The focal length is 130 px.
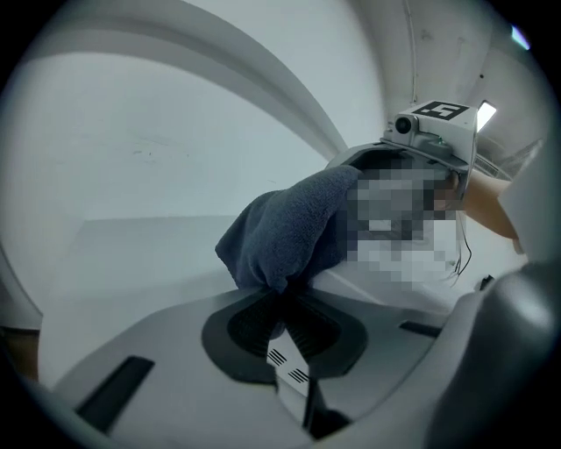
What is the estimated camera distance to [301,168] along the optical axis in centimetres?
94.1

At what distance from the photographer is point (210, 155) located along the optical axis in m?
0.489

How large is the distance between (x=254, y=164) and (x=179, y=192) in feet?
1.286

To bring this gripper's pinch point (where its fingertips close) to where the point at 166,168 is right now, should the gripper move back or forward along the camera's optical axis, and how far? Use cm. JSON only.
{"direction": "forward", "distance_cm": 28.0}

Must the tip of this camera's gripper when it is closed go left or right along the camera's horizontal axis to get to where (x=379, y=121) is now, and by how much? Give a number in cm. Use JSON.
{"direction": "right", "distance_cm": 153.3}

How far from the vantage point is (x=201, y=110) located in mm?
368

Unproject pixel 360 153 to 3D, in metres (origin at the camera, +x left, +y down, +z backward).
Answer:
(-0.081, -0.070, -0.111)

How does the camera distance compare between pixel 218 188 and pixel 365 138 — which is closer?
pixel 218 188

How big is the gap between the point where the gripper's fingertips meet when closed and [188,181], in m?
0.575

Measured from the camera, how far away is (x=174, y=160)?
1.302 ft

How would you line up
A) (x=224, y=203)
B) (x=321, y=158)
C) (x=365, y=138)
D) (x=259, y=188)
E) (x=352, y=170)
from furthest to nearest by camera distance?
(x=365, y=138) → (x=321, y=158) → (x=259, y=188) → (x=224, y=203) → (x=352, y=170)

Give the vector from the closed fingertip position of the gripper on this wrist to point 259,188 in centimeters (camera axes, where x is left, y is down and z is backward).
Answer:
(12.3, -26.2, -65.1)

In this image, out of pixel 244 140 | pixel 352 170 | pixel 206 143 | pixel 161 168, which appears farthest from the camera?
pixel 244 140

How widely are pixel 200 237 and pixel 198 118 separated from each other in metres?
0.457

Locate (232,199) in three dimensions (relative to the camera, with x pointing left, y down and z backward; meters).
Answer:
(0.245, -0.125, -0.666)

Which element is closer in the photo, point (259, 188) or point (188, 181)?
point (188, 181)

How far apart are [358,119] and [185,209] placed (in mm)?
1537

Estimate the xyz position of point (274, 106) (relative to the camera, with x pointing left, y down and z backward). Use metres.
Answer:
(0.024, -0.618, -0.564)

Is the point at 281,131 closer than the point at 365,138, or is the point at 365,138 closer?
the point at 281,131

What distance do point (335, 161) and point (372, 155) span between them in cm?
4.3

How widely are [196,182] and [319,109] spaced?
0.760 m

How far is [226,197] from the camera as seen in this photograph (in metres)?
0.638

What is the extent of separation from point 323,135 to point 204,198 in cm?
99.7

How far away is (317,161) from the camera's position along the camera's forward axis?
104.9 cm

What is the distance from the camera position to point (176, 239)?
37.8 centimetres

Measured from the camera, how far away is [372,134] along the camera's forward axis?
4.440ft

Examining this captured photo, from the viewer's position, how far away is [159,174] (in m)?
0.378
